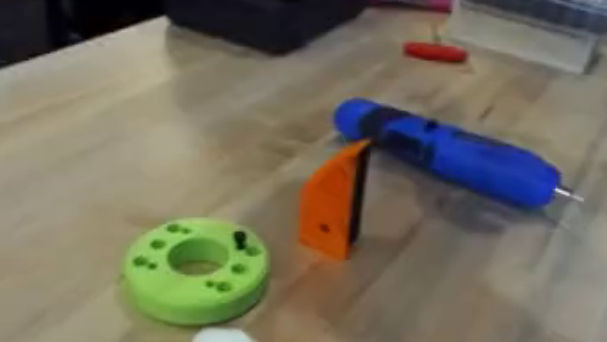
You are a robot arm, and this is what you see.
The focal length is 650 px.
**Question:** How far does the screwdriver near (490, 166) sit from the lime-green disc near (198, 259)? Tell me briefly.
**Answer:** They're about 9.5 inches apart.

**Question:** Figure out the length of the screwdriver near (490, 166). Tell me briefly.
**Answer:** 9.0 inches end to end.

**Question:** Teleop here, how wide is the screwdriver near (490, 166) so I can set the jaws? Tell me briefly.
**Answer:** 1.6 inches

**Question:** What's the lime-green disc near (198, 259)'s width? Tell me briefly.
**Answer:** I'd put it at 3.4 inches.

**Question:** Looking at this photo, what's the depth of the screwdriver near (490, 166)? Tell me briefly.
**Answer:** Maybe 20.5 inches.

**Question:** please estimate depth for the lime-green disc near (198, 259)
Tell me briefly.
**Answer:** About 17.0 inches.

